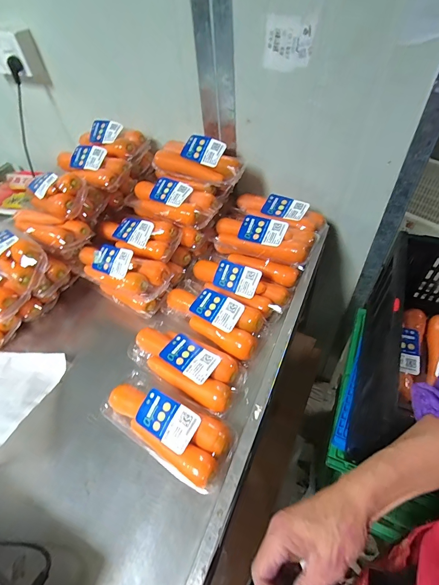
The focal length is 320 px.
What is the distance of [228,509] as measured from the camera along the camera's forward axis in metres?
0.428

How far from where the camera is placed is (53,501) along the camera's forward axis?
1.577 feet

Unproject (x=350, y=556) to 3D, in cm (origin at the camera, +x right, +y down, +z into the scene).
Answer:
(10.9, 21.9, 26.6)

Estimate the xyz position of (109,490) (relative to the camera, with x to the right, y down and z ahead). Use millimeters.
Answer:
(-166, 300, 485)

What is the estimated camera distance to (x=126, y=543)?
0.444 m

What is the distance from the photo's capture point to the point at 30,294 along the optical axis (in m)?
0.674

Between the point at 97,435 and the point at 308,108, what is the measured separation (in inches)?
29.06

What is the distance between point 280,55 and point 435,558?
73.2 centimetres

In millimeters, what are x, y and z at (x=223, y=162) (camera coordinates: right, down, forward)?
(8, -290, 711)

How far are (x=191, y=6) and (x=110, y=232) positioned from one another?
476 millimetres

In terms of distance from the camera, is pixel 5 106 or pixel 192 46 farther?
pixel 5 106

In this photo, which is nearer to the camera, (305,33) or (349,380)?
(305,33)

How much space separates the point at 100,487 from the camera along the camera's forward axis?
488 millimetres

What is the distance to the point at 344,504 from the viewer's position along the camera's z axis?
0.284 m

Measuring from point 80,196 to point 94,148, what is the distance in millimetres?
150

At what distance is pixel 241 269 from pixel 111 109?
637 mm

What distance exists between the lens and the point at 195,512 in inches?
17.89

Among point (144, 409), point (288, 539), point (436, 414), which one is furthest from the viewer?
point (144, 409)

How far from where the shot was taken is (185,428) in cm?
48.4

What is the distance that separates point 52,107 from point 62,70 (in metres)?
0.115

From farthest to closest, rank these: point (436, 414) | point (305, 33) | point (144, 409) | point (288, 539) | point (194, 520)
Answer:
point (305, 33) > point (144, 409) > point (194, 520) > point (436, 414) > point (288, 539)

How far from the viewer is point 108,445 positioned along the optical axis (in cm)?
52.4

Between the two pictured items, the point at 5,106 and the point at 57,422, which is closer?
the point at 57,422
